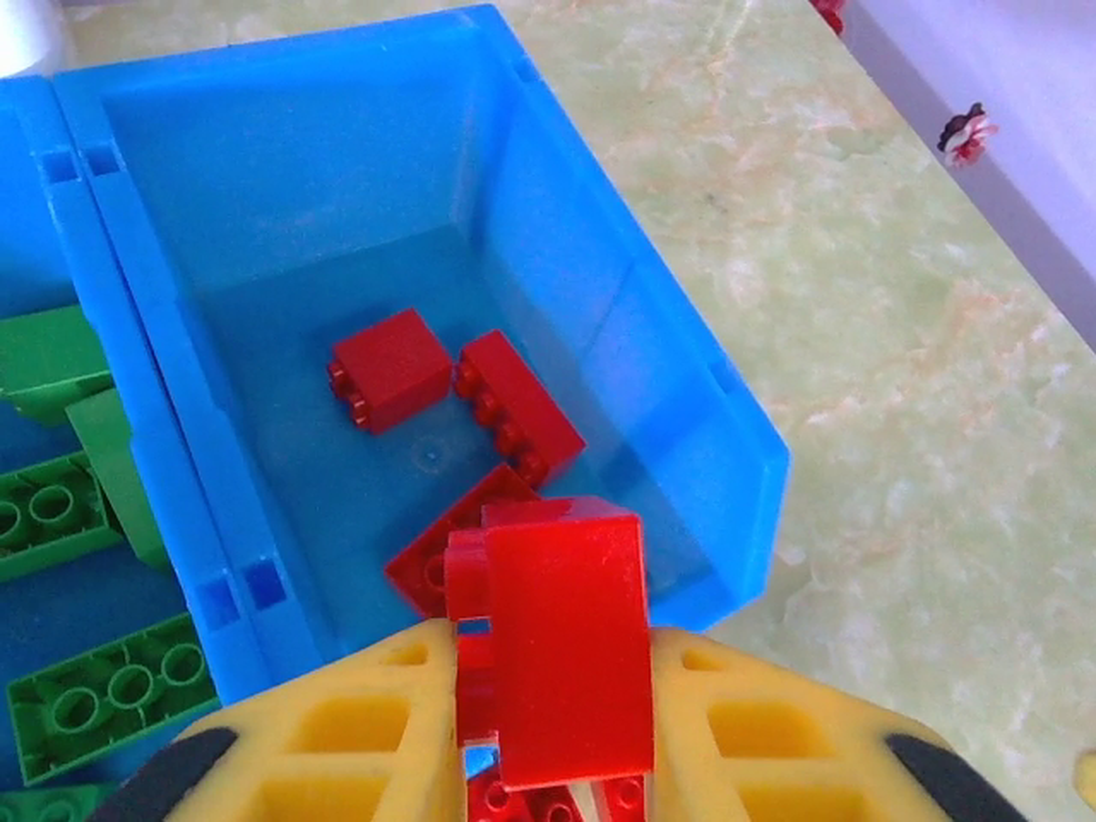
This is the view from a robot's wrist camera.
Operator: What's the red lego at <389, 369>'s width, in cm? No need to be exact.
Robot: ~5 centimeters
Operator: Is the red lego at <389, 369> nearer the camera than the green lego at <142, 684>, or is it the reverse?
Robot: The green lego
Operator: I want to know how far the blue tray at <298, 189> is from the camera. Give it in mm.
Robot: ~275 millimeters
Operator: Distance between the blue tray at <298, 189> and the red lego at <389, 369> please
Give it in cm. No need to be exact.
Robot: ~8 centimeters
